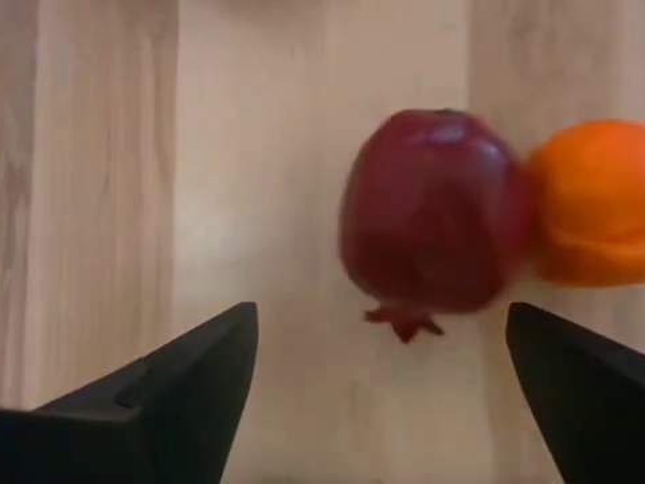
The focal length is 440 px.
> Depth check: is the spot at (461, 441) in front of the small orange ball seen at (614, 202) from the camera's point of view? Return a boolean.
false
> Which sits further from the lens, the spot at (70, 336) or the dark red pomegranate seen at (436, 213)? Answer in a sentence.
The more distant is the spot at (70, 336).
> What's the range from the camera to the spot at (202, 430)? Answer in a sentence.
The spot at (202, 430) sits about 7.5cm away.
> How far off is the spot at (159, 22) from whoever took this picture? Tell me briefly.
14.1cm, roughly.
